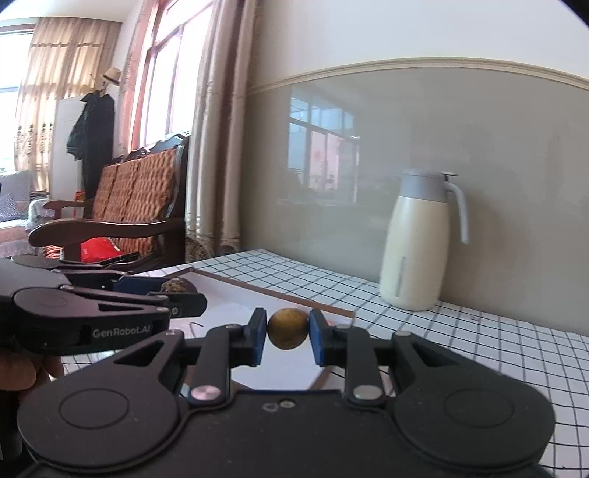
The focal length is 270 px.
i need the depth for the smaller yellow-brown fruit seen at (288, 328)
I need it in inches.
The smaller yellow-brown fruit seen at (288, 328) sits about 5in away.

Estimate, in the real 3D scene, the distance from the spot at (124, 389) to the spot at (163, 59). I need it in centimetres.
Close to 237cm.

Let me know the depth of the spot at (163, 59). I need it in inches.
About 63in from the camera.

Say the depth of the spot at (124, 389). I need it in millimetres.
51mm.

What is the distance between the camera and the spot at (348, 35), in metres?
Close to 0.61m.

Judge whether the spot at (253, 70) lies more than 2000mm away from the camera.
no

